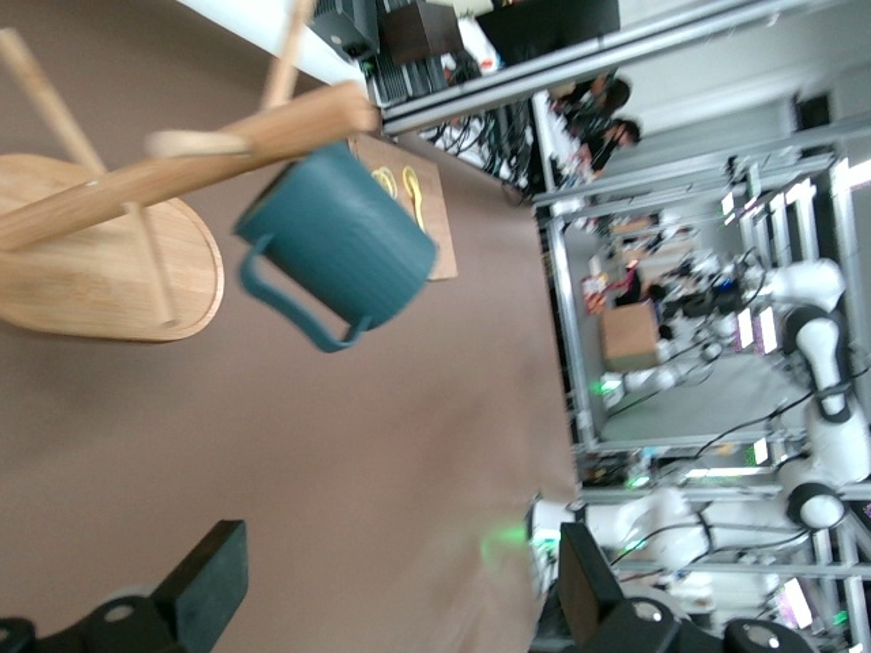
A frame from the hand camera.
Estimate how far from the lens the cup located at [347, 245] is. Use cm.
27.8
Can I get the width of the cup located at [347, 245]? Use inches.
3.6
